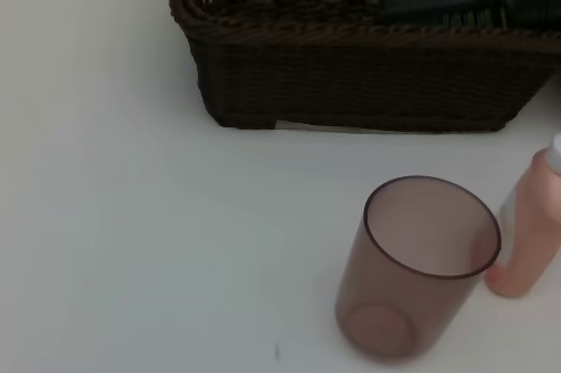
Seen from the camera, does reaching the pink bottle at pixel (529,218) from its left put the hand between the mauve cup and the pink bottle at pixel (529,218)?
Yes.

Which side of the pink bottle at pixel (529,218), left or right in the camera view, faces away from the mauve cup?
Right.

